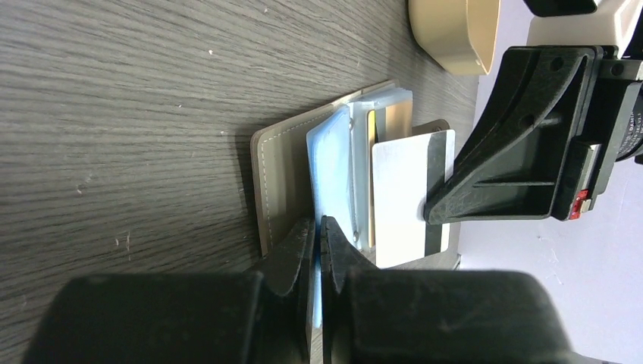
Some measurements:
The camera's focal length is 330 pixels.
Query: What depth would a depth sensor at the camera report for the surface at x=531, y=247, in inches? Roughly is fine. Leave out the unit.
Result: 23
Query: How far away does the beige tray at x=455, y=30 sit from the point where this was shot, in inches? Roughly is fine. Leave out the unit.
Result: 9
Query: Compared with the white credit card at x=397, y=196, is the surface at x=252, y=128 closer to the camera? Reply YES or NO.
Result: YES
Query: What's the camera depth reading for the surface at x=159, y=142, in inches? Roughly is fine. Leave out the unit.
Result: 4
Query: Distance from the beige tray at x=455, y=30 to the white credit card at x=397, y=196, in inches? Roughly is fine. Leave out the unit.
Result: 5
